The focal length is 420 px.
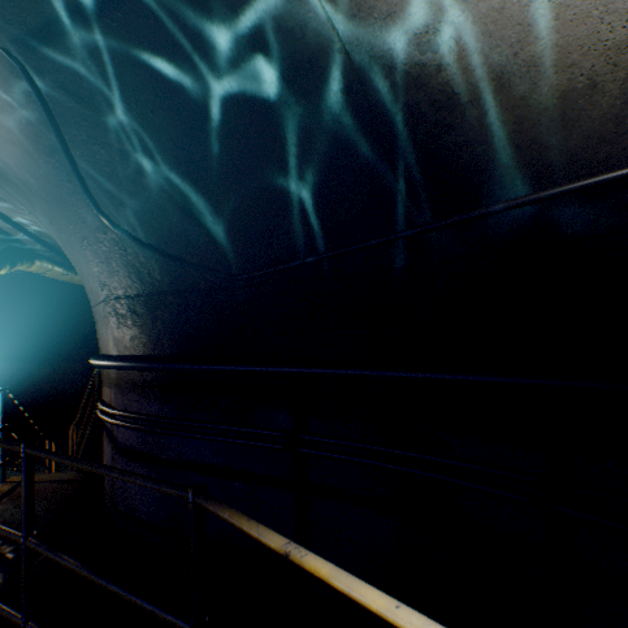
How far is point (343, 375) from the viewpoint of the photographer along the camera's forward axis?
8.69 ft

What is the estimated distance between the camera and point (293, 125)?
2524 mm

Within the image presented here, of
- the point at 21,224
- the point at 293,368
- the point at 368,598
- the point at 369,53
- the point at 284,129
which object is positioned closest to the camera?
the point at 368,598

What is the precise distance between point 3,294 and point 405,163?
12.6 metres

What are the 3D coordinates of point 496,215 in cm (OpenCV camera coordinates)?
(89, -47, 198)

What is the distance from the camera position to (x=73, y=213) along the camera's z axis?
3.99m

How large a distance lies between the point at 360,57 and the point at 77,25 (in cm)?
172

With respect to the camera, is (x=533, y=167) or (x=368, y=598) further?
(x=533, y=167)

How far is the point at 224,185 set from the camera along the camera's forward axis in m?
3.02

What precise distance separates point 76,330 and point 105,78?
13.0 metres

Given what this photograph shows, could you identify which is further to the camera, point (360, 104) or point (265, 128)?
point (265, 128)

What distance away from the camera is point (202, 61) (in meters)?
2.54

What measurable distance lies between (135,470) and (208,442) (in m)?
1.04

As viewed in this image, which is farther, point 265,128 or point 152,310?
point 152,310

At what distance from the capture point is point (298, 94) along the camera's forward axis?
2.40 metres

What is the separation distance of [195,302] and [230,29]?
1.90 metres

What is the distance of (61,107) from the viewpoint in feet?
10.5

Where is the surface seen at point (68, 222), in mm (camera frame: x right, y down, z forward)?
(-2223, -806, 4128)

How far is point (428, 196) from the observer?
2232 millimetres

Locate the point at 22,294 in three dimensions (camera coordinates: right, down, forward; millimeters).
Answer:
(-7796, -444, 12136)

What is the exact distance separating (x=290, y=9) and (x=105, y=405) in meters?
3.92

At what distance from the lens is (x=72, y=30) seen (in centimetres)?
272

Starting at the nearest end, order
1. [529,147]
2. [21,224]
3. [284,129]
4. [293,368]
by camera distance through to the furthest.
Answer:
[529,147], [284,129], [293,368], [21,224]
